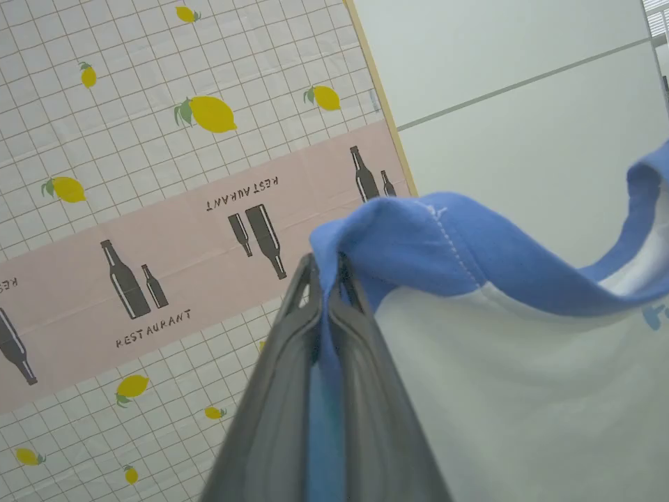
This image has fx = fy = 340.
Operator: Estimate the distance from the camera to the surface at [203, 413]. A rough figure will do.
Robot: Its depth is about 80cm.
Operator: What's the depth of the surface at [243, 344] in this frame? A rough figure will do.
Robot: Its depth is about 80cm.
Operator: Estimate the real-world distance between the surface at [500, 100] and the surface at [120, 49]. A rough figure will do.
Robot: roughly 104cm
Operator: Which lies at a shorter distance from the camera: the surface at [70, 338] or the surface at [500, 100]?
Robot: The surface at [70, 338] is the nearer one.
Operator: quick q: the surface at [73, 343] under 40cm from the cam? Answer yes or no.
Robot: no
